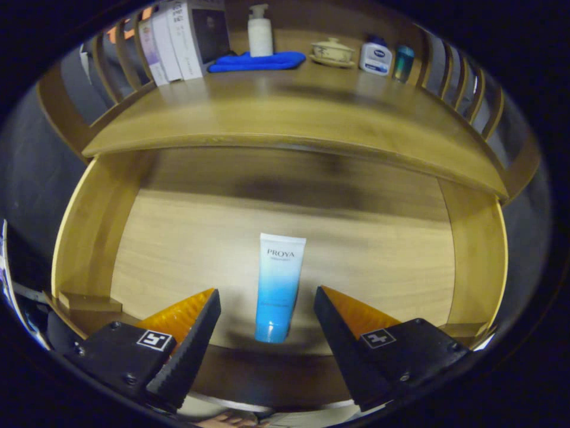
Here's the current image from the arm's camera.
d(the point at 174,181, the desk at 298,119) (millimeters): 200
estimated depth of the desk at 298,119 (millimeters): 121
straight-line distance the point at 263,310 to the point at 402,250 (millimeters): 176
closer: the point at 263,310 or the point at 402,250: point at 263,310
